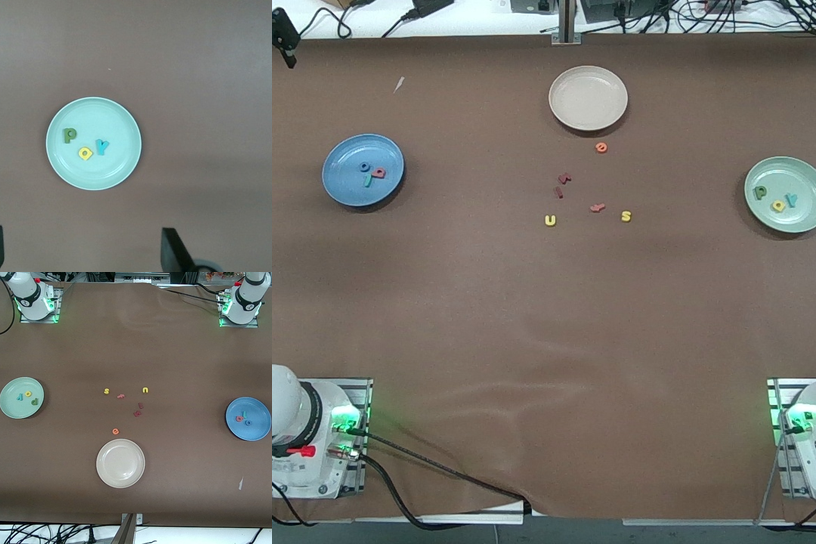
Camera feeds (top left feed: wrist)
how far left or right do the fingers have to go to be in line with the green plate at pixel (x=108, y=173)
Give it in cm. Reply in plain English. -> Compared with the fingertips, the green plate at pixel (x=108, y=173) sits off to the side by 2.7 centimeters to the right.
In gripper-forward terms, how far away is the green plate at pixel (x=108, y=173) from the tips? Give it in cm. Reply in plain English. -> Along the gripper's pointing direction, the green plate at pixel (x=108, y=173) lies ahead of the fingertips by 42.0 centimeters.
